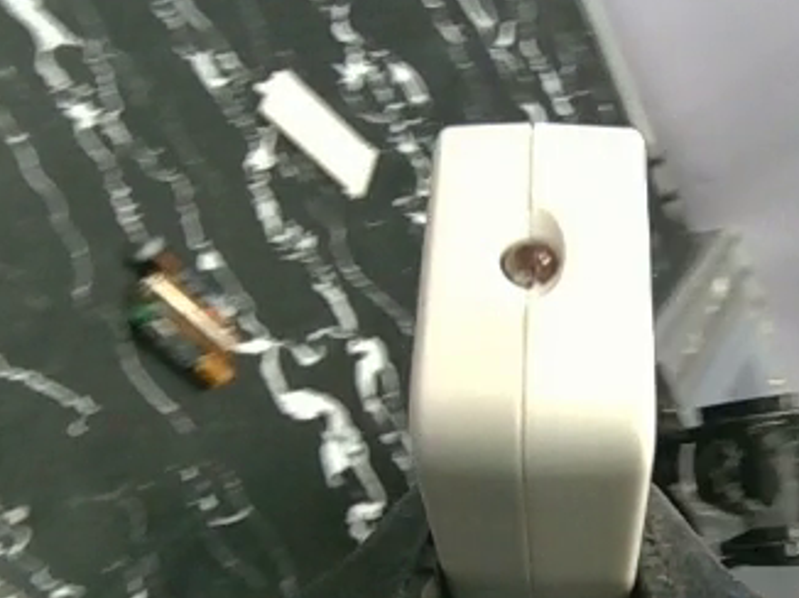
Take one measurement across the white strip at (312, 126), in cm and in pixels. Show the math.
Real size: about 6.3 cm
Endpoints: (264, 81), (368, 178)
Size in the image = sqrt((368 - 264)^2 + (178 - 81)^2) = 142 px
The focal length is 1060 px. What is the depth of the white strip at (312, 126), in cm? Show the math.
Depth = focal length * real size / size in the image = 1060 * 6.3 / 142 = 47.0 cm
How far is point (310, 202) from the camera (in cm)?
46.0
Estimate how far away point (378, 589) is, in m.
0.097
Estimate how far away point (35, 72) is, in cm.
36.1
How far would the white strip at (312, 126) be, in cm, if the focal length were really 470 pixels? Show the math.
Depth = focal length * real size / size in the image = 470 * 6.3 / 142 = 20.9 cm
